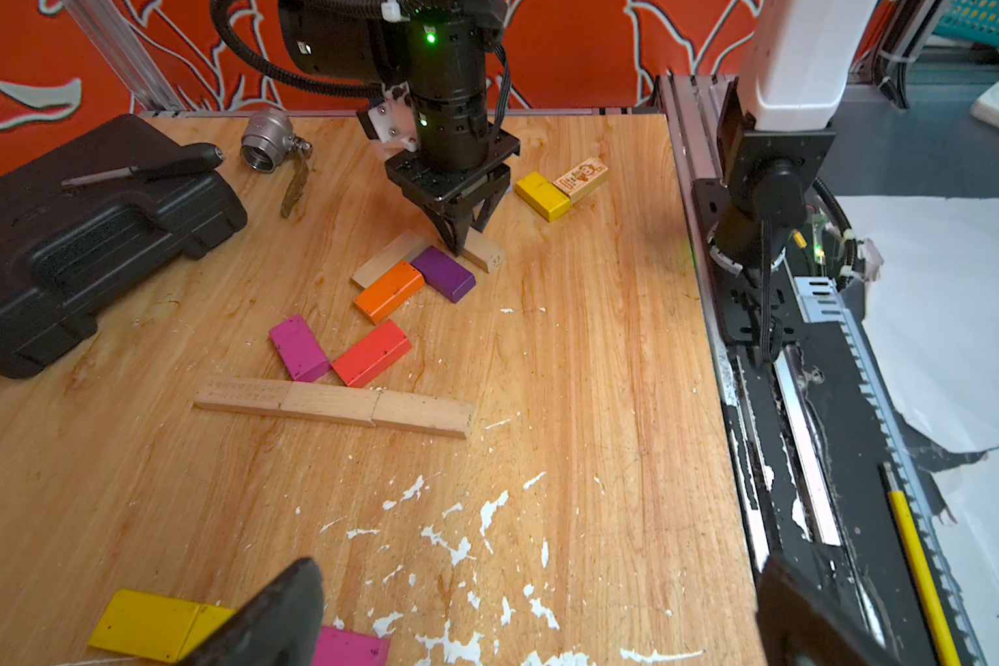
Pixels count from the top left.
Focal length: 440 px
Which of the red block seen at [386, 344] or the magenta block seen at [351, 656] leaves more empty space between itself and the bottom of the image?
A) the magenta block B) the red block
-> B) the red block
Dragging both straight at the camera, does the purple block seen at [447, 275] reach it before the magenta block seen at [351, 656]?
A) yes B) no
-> B) no
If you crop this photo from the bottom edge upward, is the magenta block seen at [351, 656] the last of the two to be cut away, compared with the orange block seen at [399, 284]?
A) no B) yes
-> A) no
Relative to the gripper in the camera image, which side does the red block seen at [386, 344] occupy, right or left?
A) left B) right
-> A) left
